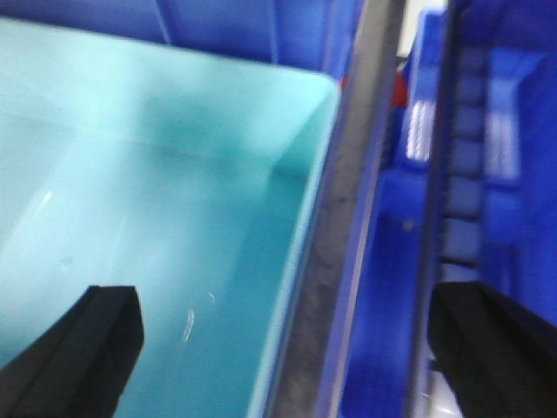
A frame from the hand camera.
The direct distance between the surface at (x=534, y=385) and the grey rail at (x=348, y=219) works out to 0.207m.
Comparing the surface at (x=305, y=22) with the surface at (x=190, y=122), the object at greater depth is the surface at (x=190, y=122).
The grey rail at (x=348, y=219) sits 0.283m from the camera.
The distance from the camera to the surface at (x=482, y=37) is 0.422m.
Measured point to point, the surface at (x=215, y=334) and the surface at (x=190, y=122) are 0.141m apart.
